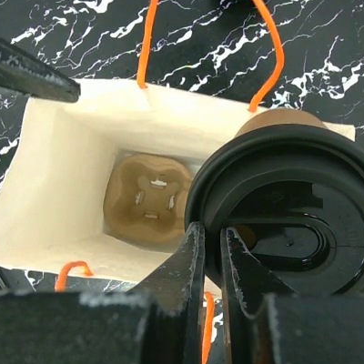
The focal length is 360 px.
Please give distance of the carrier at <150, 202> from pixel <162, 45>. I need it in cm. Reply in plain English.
In the real scene, the carrier at <150, 202> and pixel <162, 45> are separated by 22.1 centimeters, point to point.
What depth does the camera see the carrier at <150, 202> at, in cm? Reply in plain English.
Looking through the camera, the carrier at <150, 202> is about 49.2 centimeters away.
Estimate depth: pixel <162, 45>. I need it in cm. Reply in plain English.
The distance from the camera to pixel <162, 45> is 50.7 centimeters.
